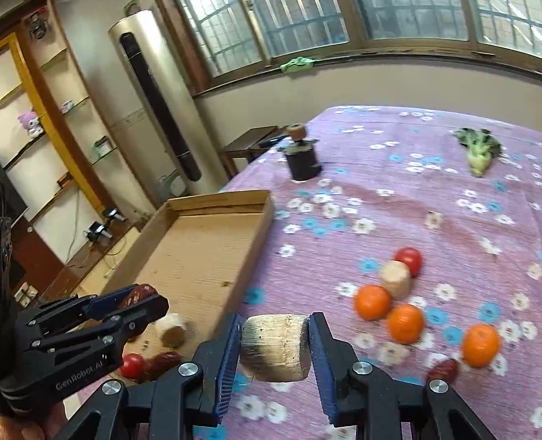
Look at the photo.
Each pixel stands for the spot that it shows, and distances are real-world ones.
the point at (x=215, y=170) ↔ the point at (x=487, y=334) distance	2127 millimeters
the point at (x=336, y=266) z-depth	283 millimeters
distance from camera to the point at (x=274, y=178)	484 millimeters
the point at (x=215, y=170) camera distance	2108 millimeters
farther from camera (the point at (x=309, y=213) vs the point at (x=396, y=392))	The point at (x=309, y=213)
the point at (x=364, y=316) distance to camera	212 millimeters
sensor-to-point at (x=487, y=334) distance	137 millimeters
